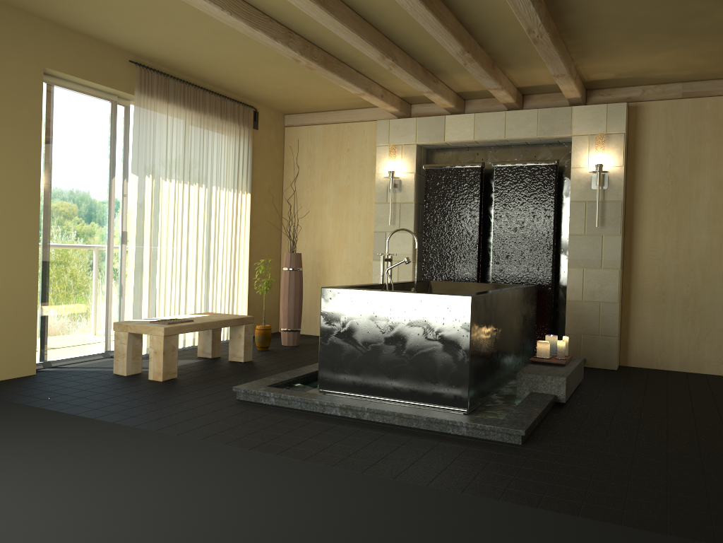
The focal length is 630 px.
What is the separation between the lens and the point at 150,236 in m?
5.68

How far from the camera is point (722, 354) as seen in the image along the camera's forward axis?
5.61 metres

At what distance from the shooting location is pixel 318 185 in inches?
293

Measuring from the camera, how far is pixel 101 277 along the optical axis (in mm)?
5456

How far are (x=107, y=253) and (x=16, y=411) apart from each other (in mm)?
2058

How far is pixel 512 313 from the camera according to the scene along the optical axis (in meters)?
4.85

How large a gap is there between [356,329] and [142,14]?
107 inches

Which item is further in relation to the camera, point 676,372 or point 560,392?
point 676,372

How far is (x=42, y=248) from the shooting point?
494 centimetres

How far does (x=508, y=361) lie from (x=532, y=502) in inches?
90.6

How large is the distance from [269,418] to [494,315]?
1702 millimetres

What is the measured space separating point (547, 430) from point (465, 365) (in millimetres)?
595

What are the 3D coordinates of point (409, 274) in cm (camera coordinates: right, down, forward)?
(50, 13, 658)

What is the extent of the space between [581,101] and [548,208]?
3.54 feet

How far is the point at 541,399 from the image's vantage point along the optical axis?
13.3ft

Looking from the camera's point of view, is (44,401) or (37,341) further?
(37,341)

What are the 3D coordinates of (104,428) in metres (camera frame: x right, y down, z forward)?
(-1.39, 0.90, 3.38)

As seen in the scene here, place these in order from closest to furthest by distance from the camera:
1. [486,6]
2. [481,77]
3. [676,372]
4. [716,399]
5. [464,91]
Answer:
[486,6], [716,399], [481,77], [676,372], [464,91]

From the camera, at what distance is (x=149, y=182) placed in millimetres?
5639

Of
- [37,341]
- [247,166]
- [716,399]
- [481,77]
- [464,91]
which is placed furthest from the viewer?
[247,166]

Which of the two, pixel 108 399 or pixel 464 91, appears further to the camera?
pixel 464 91

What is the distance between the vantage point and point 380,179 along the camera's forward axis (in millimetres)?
6729

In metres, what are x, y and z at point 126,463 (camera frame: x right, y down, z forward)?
(-1.07, 0.92, 2.85)
